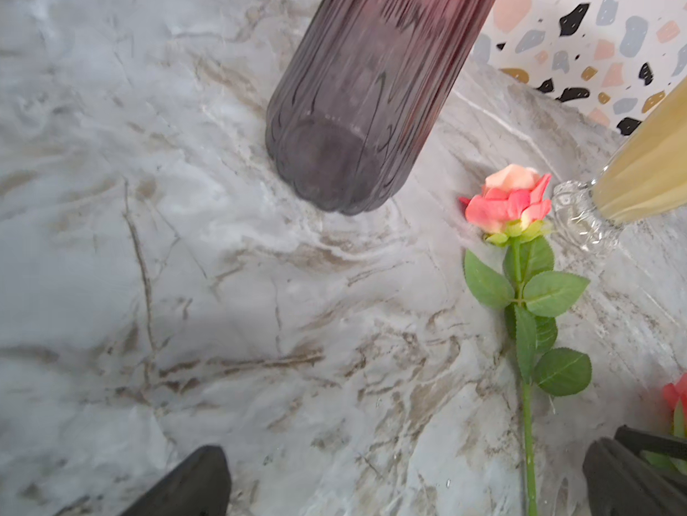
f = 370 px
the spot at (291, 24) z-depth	13.4 inches
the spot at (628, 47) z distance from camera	18.4 inches
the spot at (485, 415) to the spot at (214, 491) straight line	7.7 inches
